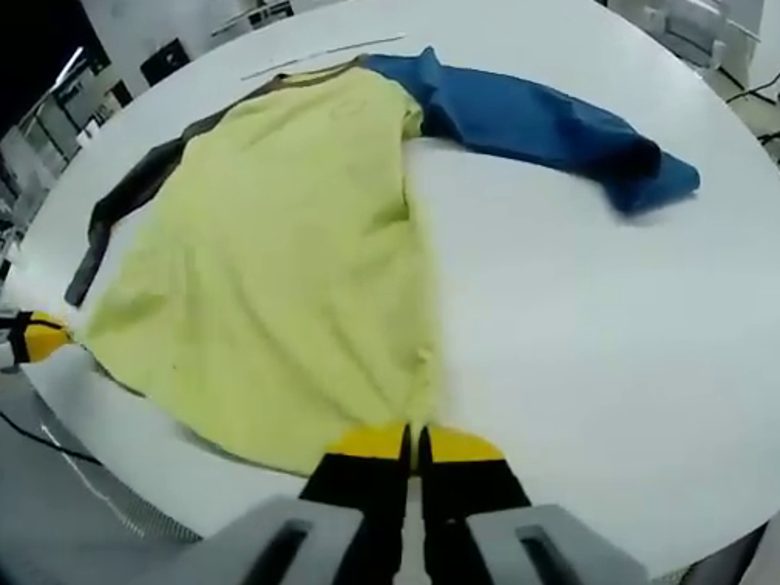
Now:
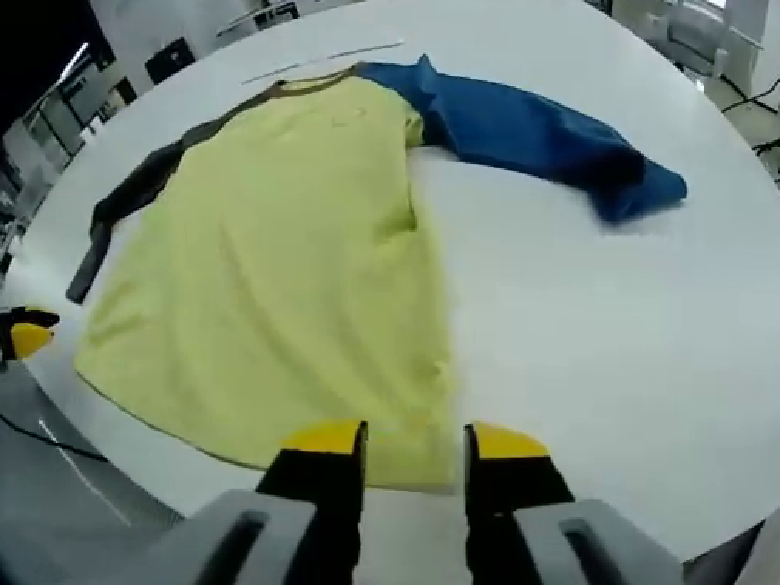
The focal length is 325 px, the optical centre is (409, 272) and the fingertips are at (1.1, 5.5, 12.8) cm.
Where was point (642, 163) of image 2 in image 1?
[659, 154]
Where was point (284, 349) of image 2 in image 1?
[278, 342]
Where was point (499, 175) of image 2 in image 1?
[508, 166]
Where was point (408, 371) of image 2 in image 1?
[395, 361]
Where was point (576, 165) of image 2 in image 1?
[589, 156]
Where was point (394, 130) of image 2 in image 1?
[392, 122]
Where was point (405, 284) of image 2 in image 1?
[395, 274]
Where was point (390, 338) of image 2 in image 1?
[378, 328]
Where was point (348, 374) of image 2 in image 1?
[338, 365]
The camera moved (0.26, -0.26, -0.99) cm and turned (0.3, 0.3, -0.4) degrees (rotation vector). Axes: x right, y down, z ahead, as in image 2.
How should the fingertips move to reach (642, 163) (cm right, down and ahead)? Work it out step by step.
Same point in image 1: (659, 154)
Lens distortion: too large to triangulate
Estimated depth: about 15.3 cm
Right of the camera: about 14.2 cm
Down from the camera: about -6.6 cm
From the fingertips = (right, down, depth) - fingertips = (14.2, -6.6, 15.3) - (1.1, 5.5, 12.8) = (13.1, -12.1, 2.5) cm
Between the fingers? no
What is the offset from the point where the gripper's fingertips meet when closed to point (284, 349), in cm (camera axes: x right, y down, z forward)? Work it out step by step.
Same point in image 1: (278, 342)
Lens distortion: small
With the camera's turn undone = (278, 342) rotated by (-0.3, -0.3, 0.4) degrees = (275, 343)
Parallax in x = 275 - 284 = -9 px, too small to triangulate
Estimated depth: about 16.4 cm
Right of the camera: about -6.8 cm
Down from the camera: about 4.2 cm
From the fingertips = (right, down, depth) - fingertips = (-6.8, 4.2, 16.4) - (1.1, 5.5, 12.8) = (-7.9, -1.3, 3.6) cm
Between the fingers? no
